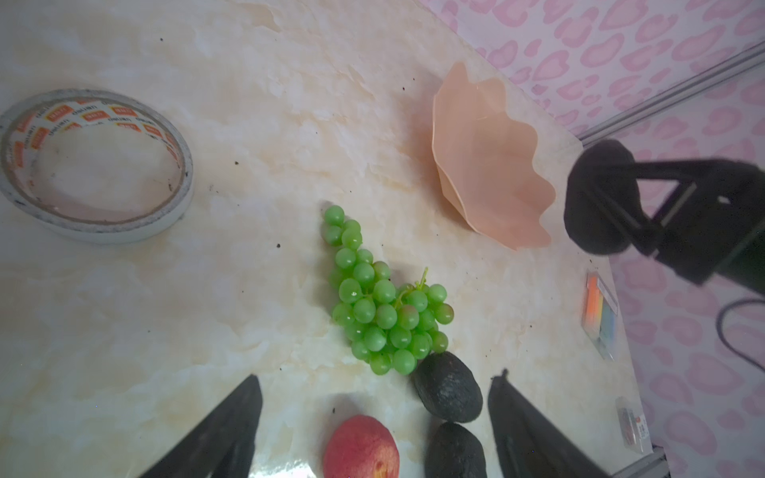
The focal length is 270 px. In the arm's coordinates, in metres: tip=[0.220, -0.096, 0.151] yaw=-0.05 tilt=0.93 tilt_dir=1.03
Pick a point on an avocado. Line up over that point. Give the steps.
Avocado: pixel (444, 382)
Spot straight below the gripper: (270, 360)
Gap right in the picture ~ 0.135 m
Gap up in the picture ~ -0.019 m
Picture right, in the arm's axes = (cos(yaw), sin(yaw)) = (cos(-0.05), sin(-0.05)) = (0.999, -0.050)
Picture up, in the arm's axes = (-sin(yaw), cos(yaw)) = (0.050, 0.999)
Move = gap right * picture right + gap up * picture up = 0.135 * (0.999, -0.050) + (-0.019) * (0.050, 0.999) = (0.134, -0.026) m
Target = tip + move = (0.220, -0.096) + (0.134, -0.026) = (0.354, -0.122) m
Length of the move = sqrt(0.134**2 + (-0.026)**2) = 0.136 m
Lined up to begin with (within 0.02 m)? 0.136 >= 0.02, so no
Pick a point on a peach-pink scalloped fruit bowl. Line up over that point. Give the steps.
Peach-pink scalloped fruit bowl: pixel (484, 145)
Spot straight below the gripper: (270, 360)
Gap right in the picture ~ 0.290 m
Gap up in the picture ~ 0.285 m
Picture right, in the arm's axes = (cos(yaw), sin(yaw)) = (cos(-0.05), sin(-0.05)) = (0.999, -0.050)
Picture up, in the arm's axes = (-sin(yaw), cos(yaw)) = (0.050, 0.999)
Move = gap right * picture right + gap up * picture up = 0.290 * (0.999, -0.050) + 0.285 * (0.050, 0.999) = (0.304, 0.270) m
Target = tip + move = (0.220, -0.096) + (0.304, 0.270) = (0.524, 0.174) m
Length of the move = sqrt(0.304**2 + 0.270**2) = 0.407 m
Lined up to begin with (within 0.02 m)? 0.407 >= 0.02, so no
